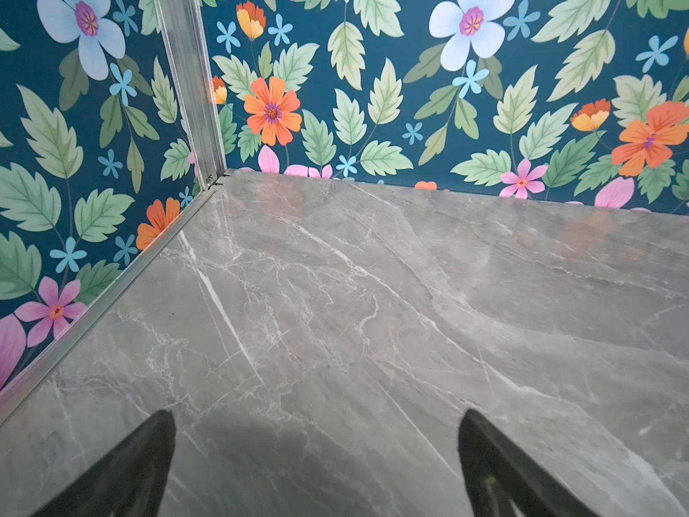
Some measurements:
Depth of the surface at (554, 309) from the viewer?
Approx. 0.272 metres
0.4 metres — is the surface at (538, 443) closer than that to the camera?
Yes
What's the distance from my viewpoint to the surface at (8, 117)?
Approx. 0.196 metres
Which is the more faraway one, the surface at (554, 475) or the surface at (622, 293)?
The surface at (622, 293)
